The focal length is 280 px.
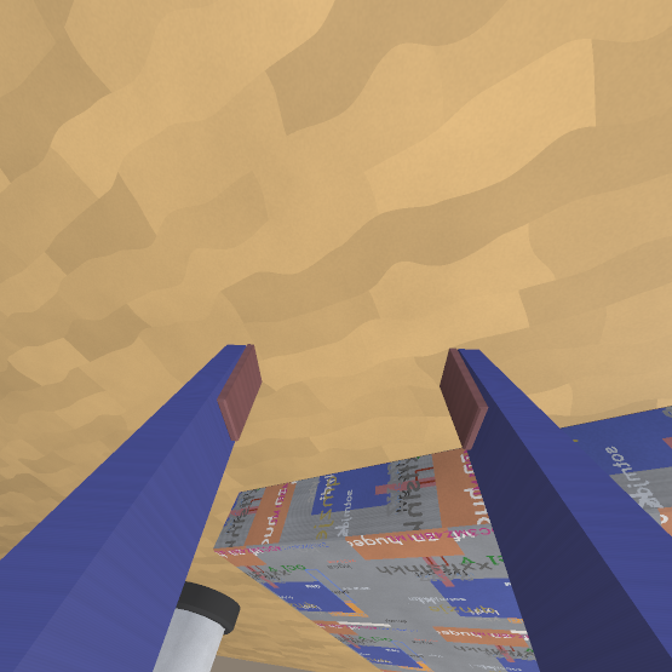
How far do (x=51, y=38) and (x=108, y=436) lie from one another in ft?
0.60

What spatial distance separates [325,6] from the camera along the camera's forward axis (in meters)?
0.06

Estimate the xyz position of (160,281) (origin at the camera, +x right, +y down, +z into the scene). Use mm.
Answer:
(-67, -21, 105)

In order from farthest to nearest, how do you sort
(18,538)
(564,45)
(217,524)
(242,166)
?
(18,538) → (217,524) → (242,166) → (564,45)

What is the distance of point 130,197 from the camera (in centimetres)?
9.0

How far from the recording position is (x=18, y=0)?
0.07 m

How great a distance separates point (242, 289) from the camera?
10.1cm

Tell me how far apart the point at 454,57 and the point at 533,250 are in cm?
5.1

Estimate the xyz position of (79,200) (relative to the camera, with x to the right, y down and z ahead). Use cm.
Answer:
(-8.7, -4.6, 9.3)

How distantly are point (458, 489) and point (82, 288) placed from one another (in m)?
0.17

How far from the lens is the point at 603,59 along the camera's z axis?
0.191 ft

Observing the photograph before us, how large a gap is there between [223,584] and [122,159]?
14.76 inches

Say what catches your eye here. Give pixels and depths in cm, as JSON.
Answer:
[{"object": "box", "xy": [423, 550], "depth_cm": 11.1}]

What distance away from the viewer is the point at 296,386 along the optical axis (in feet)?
0.40

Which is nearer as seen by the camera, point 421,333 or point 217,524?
point 421,333

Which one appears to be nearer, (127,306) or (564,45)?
(564,45)

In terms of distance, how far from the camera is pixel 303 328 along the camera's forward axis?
105 millimetres

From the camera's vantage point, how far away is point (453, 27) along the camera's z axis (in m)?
0.06
